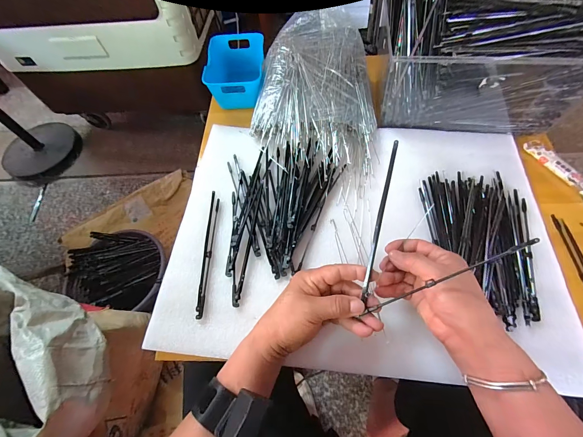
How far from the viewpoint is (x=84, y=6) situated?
791mm

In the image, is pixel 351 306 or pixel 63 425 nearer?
pixel 351 306

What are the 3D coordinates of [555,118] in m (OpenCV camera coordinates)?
(0.412, -0.157, 0.445)

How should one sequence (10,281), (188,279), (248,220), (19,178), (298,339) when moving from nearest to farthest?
(298,339) < (188,279) < (248,220) < (10,281) < (19,178)

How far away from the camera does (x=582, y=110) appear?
1.135 m

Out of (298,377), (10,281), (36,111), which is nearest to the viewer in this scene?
(10,281)

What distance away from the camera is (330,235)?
1.327 ft

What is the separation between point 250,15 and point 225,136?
101.0 cm

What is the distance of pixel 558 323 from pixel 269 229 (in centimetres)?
36.7

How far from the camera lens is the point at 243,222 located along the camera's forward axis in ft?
1.362

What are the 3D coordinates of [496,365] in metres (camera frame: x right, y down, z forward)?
(0.175, 0.126, 0.243)

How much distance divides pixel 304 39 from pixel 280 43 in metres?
0.047

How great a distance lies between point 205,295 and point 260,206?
14.7cm

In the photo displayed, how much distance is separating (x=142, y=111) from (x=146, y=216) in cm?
52.6

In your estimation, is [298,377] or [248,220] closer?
[248,220]

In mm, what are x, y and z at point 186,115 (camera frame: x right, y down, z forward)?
(-465, -457, 1259)

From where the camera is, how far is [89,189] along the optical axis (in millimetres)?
1127

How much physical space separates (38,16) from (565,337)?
1.355 metres

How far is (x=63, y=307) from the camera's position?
47.8cm

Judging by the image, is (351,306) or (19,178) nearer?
(351,306)

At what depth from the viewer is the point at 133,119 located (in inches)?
49.34

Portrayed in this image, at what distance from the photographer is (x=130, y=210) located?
1.030m

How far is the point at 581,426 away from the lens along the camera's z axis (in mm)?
228
